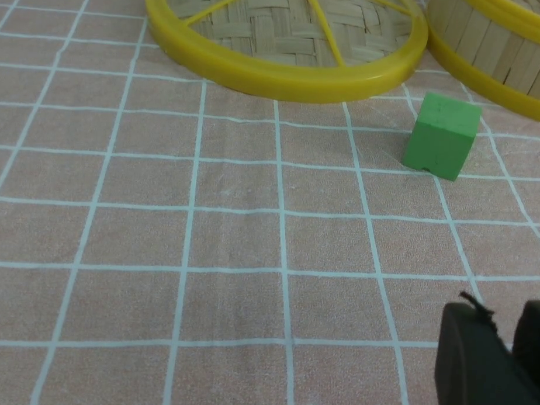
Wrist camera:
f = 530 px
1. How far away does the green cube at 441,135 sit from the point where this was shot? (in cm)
29.5 cm.
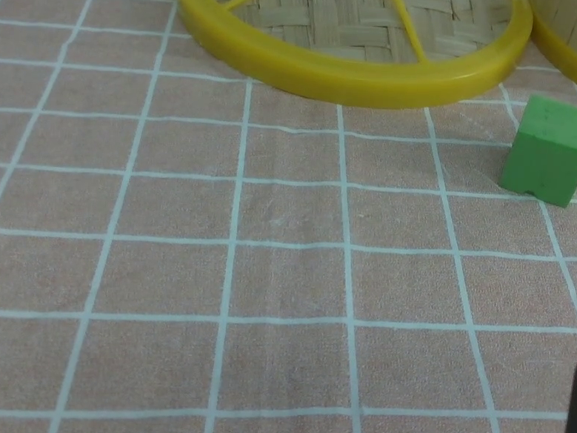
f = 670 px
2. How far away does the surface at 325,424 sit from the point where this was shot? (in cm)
21.6 cm.
